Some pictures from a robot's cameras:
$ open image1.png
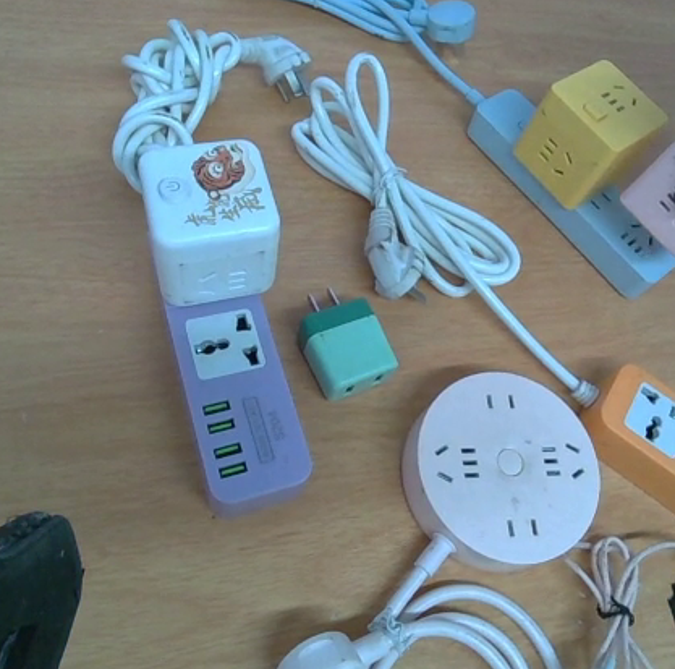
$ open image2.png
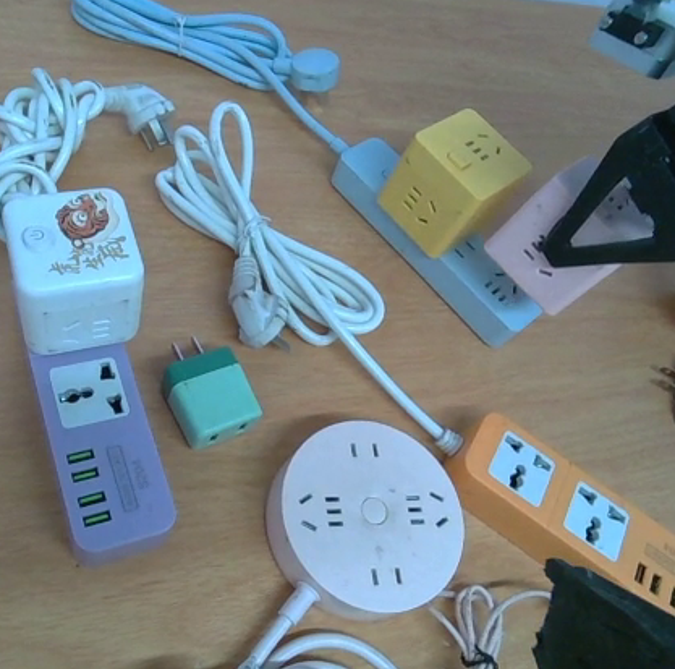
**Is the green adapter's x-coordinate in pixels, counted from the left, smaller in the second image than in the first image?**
yes

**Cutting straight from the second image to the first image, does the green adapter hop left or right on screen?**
right

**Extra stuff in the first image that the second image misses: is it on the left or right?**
left

